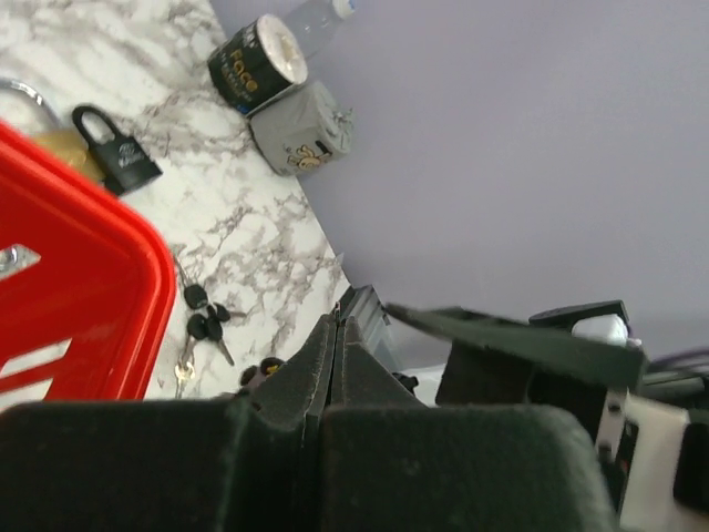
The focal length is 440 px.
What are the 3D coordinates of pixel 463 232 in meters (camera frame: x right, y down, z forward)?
(0.180, -0.066, 0.735)

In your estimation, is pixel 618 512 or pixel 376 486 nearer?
pixel 376 486

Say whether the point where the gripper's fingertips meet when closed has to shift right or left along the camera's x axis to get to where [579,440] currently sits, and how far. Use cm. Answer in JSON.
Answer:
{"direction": "right", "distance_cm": 2.3}

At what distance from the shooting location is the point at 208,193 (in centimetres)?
53.8

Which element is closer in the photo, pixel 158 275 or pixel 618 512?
pixel 158 275

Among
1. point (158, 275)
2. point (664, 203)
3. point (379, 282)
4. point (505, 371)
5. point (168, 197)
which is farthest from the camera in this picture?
point (379, 282)

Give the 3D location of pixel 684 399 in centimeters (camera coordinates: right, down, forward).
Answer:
(19.0, 7.5, 25.0)

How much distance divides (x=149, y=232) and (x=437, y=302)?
69.3 centimetres

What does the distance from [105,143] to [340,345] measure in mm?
393

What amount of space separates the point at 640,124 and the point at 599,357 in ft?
1.780

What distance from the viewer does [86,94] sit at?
425mm

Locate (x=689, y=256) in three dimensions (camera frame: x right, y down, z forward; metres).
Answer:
(0.499, -0.022, 0.644)

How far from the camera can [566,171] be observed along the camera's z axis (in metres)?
0.648

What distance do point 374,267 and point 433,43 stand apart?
0.384 meters

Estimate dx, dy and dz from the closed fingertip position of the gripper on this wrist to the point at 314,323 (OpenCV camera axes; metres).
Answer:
(-0.059, 0.060, 0.510)

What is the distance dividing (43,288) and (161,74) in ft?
1.500

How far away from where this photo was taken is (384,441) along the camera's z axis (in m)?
0.032

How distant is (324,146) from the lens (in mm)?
637

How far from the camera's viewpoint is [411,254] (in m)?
0.783

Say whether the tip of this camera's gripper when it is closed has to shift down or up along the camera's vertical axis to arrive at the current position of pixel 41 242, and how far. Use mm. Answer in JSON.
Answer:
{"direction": "up", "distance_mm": 29}

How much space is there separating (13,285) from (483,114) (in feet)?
2.086

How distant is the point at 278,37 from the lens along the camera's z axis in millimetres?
589

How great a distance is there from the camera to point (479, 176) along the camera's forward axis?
69.1cm

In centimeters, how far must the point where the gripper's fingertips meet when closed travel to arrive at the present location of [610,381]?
13.4

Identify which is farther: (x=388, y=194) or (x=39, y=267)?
(x=388, y=194)

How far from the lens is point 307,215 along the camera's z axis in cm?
73.3

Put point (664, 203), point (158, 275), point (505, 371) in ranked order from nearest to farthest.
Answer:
point (158, 275), point (505, 371), point (664, 203)
